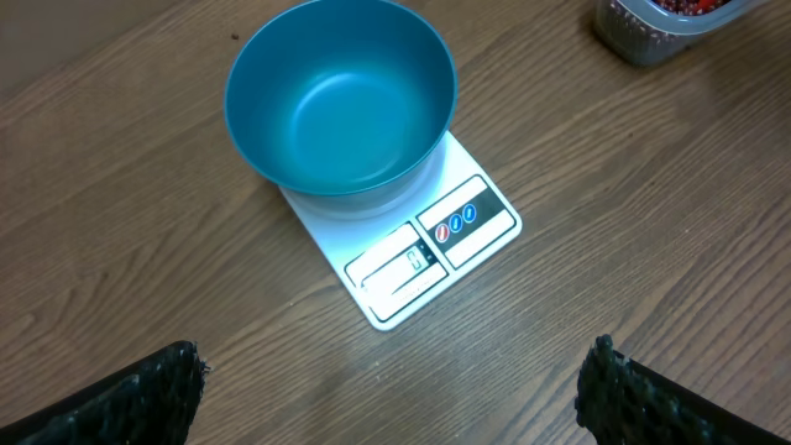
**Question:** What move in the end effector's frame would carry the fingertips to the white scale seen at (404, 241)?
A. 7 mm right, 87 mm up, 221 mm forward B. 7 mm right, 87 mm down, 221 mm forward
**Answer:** B.

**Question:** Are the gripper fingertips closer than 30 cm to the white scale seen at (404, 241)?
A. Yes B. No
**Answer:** A.

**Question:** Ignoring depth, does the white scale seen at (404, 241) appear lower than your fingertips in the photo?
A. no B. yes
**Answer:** A.

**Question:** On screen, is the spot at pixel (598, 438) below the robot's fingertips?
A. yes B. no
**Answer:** A.

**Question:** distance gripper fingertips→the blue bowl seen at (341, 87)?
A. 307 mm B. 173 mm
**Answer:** A.

